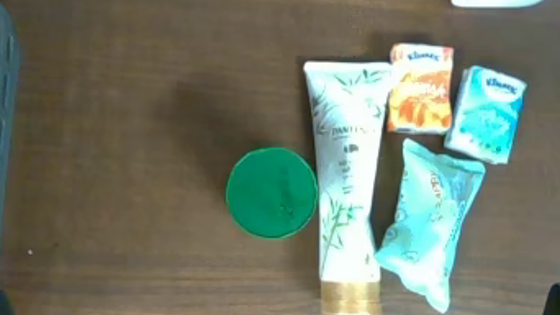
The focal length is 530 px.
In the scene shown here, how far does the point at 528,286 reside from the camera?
471mm

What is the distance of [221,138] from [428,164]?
177 millimetres

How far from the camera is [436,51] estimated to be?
0.459 meters

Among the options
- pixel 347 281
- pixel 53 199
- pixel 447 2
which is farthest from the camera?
pixel 447 2

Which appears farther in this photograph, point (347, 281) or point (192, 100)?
point (192, 100)

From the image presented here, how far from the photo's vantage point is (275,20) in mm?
482

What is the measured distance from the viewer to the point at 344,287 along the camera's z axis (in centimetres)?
42.2

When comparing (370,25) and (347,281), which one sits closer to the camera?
(347,281)

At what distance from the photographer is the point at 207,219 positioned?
0.462 m

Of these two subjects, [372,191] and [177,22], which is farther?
[177,22]

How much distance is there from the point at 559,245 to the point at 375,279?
0.597ft

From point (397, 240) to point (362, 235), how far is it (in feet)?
0.100

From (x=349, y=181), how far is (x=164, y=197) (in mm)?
160

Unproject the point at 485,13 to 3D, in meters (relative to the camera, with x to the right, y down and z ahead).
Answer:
(0.194, -0.136, 0.493)

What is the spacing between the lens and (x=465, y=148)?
452 millimetres

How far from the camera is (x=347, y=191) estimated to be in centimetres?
42.6

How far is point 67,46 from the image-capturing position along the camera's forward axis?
470mm

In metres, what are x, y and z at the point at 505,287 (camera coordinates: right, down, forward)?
(0.198, 0.114, 0.470)

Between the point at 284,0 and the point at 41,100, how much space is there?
233mm

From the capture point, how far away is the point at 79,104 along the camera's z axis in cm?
46.6

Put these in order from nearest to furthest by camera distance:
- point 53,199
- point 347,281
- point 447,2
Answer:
1. point 347,281
2. point 53,199
3. point 447,2

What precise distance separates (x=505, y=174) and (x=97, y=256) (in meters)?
0.365

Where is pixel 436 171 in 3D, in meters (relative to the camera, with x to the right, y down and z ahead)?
(0.127, 0.011, 0.433)
